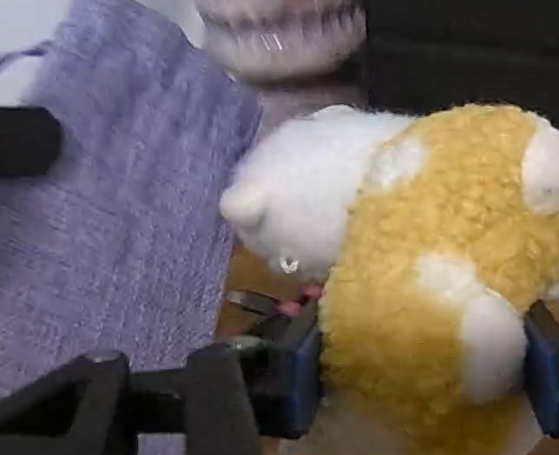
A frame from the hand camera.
What's the camera depth reading for pixel 13,15? I need it in inches.
=> 30.9 inches.
What distance separates pixel 492,139 from the camera? I need it in inches.
=> 5.3 inches.
how far away is pixel 212,429 from the camera in this shot
I need it in inches.
=> 3.0 inches.
For this image, is pixel 319,375 less than 3 inches away from the camera? True or false?
=> False.
Could you estimate how far pixel 417,214 is from the camera? I need it in inches.
=> 5.0 inches.
